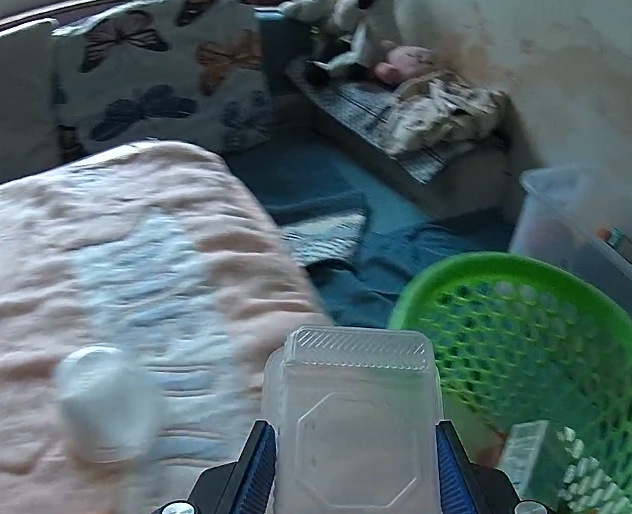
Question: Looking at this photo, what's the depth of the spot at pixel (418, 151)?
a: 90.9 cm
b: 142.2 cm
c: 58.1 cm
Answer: a

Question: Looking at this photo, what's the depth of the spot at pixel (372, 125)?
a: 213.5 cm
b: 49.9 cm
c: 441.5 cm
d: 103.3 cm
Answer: d

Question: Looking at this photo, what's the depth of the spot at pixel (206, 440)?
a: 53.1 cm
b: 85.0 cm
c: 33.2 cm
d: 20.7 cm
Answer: d

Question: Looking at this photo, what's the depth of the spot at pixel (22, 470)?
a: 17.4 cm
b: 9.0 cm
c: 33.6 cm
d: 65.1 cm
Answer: a

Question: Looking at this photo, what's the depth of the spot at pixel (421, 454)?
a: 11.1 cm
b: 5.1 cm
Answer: a

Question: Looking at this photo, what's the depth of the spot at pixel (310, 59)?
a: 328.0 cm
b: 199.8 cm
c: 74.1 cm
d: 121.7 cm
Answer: d

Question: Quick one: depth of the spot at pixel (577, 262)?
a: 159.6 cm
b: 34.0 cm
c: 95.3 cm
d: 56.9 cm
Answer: d

